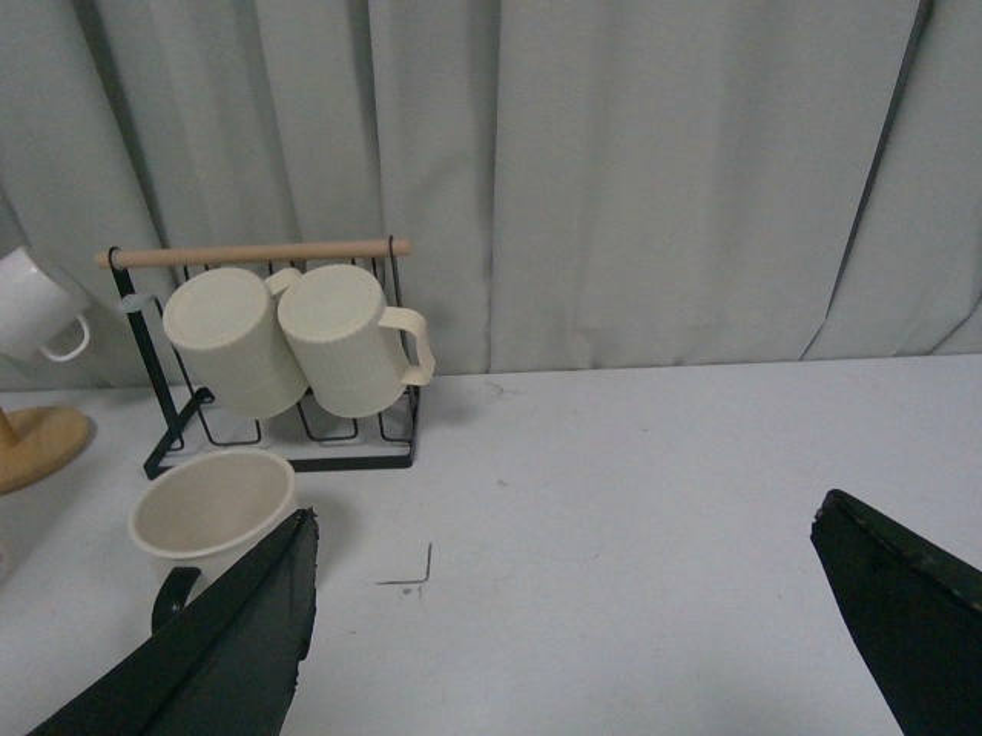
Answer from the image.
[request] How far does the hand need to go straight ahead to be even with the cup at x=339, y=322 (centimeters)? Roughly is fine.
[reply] 30 cm
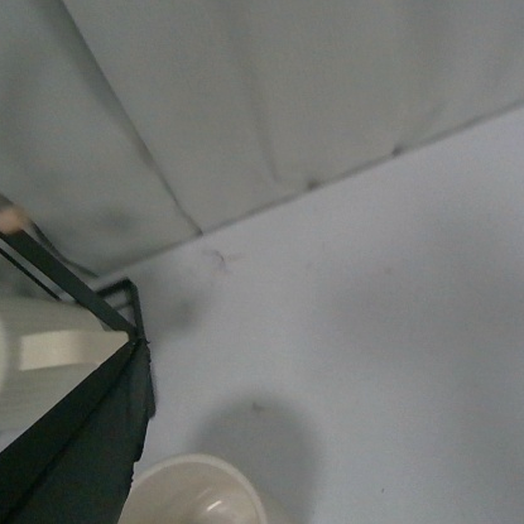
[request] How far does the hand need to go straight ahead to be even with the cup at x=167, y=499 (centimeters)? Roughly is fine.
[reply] 10 cm
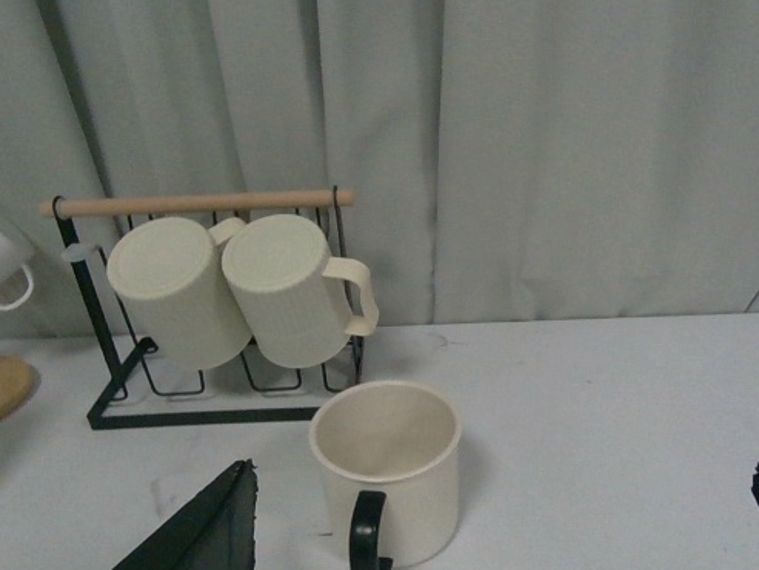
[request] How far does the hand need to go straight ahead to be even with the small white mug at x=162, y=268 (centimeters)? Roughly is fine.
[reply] 31 cm
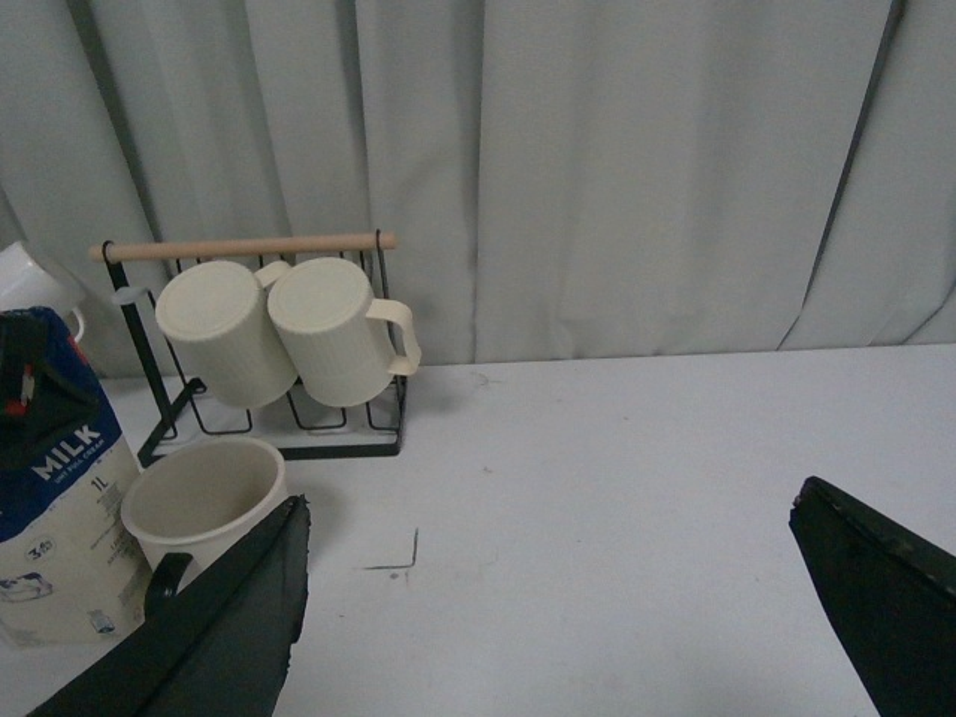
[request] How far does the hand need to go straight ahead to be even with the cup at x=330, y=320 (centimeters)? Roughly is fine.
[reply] 30 cm
